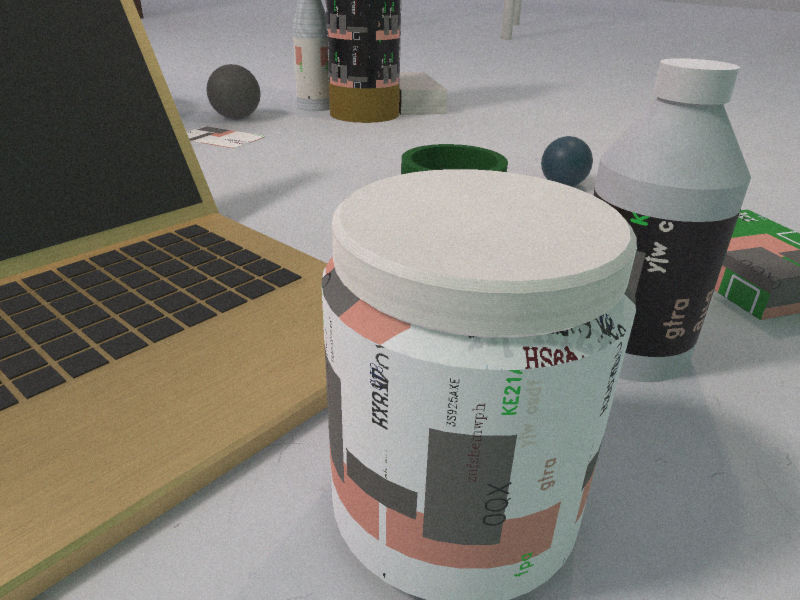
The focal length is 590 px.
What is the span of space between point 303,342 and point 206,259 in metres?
0.111

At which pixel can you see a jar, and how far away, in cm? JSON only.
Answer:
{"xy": [471, 374], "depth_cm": 13.5}

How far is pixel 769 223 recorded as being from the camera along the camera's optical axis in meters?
0.395

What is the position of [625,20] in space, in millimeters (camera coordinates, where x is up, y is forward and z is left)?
(971, 2054, -784)

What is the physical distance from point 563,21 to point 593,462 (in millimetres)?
2097

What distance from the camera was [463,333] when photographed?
13.5 centimetres

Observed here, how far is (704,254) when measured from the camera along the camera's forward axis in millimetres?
253

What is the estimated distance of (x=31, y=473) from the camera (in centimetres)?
21.2

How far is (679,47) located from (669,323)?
4.679 ft

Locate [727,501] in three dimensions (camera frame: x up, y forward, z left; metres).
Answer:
(-0.076, 0.223, -0.124)

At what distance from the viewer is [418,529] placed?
0.544ft

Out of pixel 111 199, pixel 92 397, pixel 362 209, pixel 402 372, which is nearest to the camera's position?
pixel 402 372

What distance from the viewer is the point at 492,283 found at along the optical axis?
129mm

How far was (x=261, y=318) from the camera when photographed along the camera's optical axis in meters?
0.305

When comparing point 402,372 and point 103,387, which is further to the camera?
point 103,387

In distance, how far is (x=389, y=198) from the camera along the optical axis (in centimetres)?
17.1

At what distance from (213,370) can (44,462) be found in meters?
0.073

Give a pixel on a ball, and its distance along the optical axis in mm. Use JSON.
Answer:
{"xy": [233, 91], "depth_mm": 675}

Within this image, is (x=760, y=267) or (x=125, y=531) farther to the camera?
(x=760, y=267)
